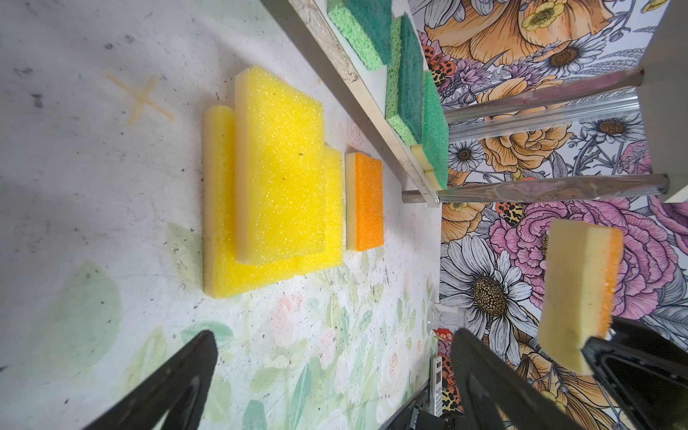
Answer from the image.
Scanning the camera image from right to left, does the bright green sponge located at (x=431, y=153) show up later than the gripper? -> no
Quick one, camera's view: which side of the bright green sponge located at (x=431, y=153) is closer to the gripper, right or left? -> left
